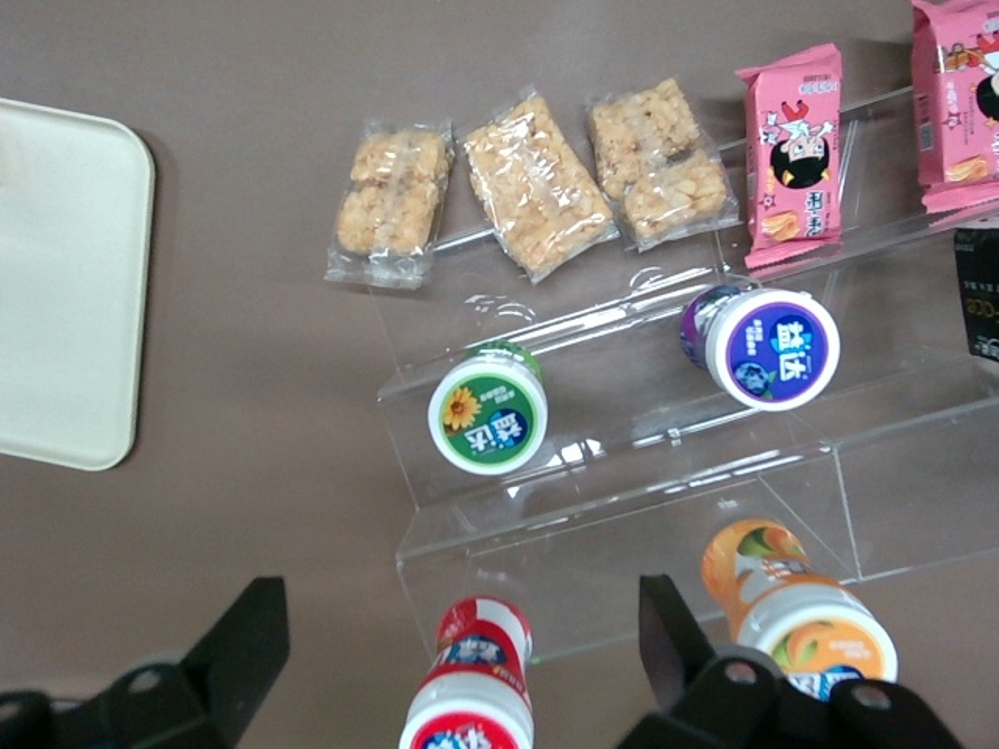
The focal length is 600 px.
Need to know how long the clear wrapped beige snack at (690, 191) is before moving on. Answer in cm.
about 6.3 centimeters

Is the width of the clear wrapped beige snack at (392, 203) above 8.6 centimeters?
no

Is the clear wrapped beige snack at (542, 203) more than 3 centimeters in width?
yes

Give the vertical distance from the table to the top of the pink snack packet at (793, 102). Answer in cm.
about 6.8 centimeters

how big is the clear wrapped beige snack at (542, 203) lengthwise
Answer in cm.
about 10.5 centimeters

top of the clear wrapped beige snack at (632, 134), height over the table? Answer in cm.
about 4.1 centimeters

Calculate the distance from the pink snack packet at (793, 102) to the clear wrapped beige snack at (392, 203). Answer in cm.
about 24.7 centimeters

